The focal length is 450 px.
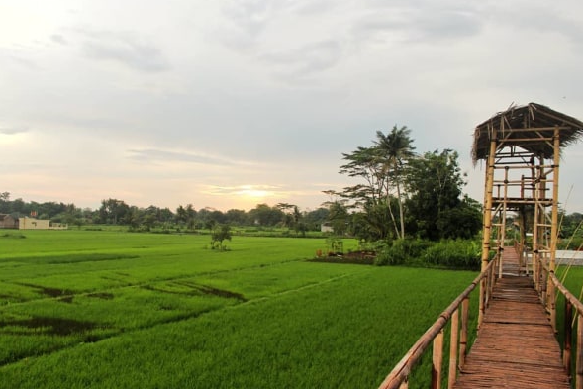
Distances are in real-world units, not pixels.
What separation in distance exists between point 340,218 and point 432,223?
12239mm

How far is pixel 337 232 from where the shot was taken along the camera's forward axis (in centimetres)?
4334

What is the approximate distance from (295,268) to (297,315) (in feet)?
38.4

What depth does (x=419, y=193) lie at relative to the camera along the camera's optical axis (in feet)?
98.9

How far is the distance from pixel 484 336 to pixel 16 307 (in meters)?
10.4

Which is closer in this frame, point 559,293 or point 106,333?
point 106,333

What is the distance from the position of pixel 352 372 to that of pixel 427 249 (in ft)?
66.7

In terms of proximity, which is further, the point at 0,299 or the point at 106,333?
the point at 0,299

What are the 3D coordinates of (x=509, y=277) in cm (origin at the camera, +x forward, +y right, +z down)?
(1258, 594, 227)

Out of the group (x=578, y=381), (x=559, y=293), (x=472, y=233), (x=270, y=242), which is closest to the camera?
(x=578, y=381)

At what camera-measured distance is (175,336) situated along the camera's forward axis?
28.1 ft

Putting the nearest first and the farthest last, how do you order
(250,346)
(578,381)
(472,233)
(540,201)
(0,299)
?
(578,381) < (250,346) < (540,201) < (0,299) < (472,233)

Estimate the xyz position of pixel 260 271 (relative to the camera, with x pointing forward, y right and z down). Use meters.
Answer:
(20.54, -1.39, 3.49)

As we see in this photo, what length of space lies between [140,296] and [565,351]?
34.9 feet

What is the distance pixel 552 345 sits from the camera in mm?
5992

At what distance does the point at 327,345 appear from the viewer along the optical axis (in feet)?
26.5

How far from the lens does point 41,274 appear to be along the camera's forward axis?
56.5 ft

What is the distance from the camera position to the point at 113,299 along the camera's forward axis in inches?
487

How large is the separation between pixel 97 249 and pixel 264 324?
24935 millimetres

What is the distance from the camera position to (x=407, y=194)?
31912 millimetres

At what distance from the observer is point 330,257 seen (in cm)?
2894

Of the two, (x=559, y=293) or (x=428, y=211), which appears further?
(x=428, y=211)

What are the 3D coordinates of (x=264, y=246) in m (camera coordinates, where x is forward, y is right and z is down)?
(39.52, -2.33, 4.56)
